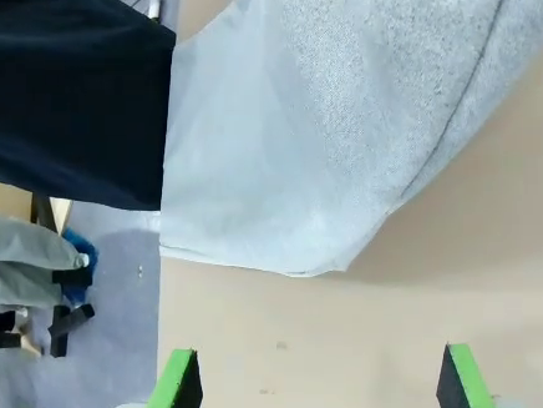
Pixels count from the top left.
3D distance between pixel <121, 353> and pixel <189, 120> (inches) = 64
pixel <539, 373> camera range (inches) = 13
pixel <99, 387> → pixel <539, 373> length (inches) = 81
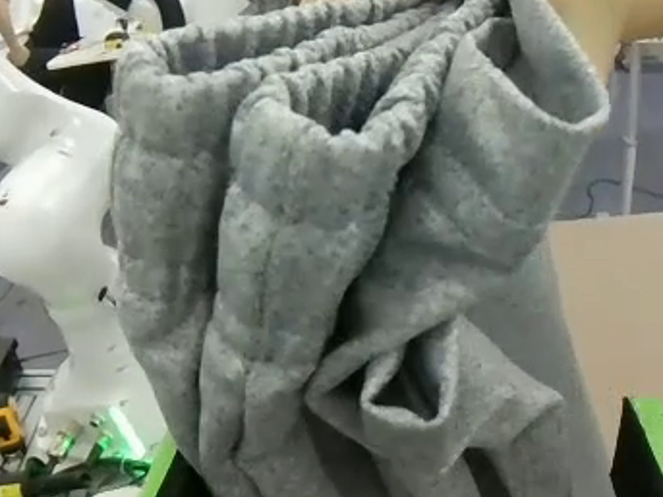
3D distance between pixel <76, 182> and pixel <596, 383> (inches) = 22
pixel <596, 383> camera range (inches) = 25
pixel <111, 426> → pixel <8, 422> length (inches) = 7
